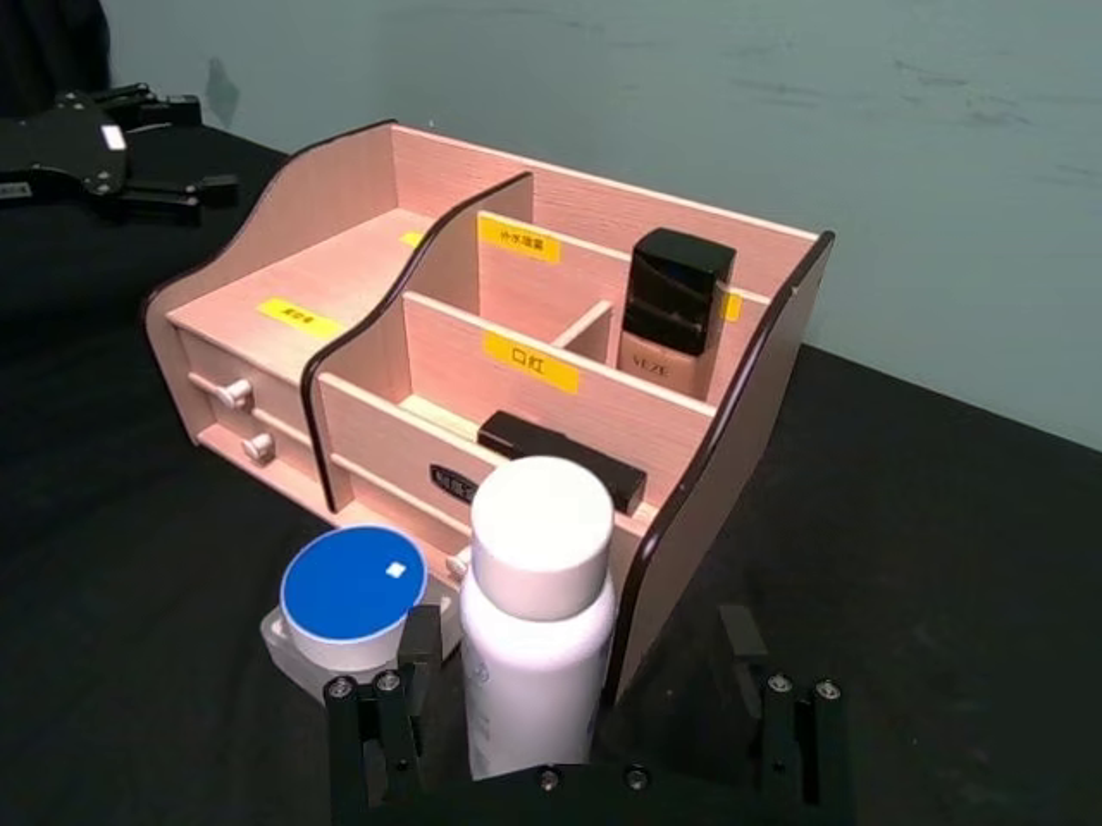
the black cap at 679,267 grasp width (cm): 3
